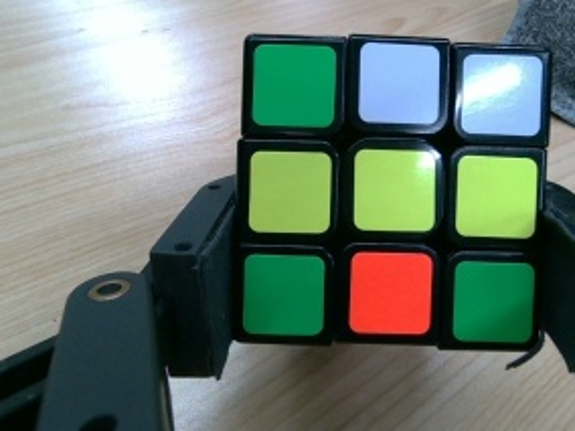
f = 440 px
Any idea how wide the colour-tiled puzzle cube at (395,122) is?
Answer:
Approximately 5.7 centimetres
How much distance separates the camera from the colour-tiled puzzle cube at (395,122)?
Answer:
Approximately 8.2 centimetres
